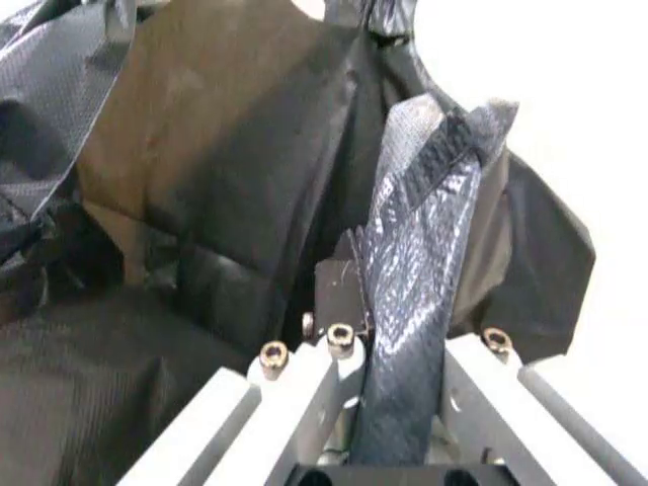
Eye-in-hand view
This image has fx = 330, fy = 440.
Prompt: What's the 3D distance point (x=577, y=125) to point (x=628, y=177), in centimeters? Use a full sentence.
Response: In the real scene, point (x=577, y=125) and point (x=628, y=177) are separated by 3.8 centimeters, point to point.

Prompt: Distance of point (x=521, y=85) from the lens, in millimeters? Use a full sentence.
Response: The camera sees point (x=521, y=85) at a depth of 204 millimeters.

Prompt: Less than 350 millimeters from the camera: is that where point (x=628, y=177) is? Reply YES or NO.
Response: YES

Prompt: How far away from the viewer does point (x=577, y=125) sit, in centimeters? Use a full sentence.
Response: Point (x=577, y=125) appears at a camera distance of 19.8 centimeters.

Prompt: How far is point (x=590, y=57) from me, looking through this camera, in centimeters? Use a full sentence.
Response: The distance between the lens and point (x=590, y=57) is 19.1 centimeters.

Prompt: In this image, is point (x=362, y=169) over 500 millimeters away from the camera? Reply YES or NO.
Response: NO

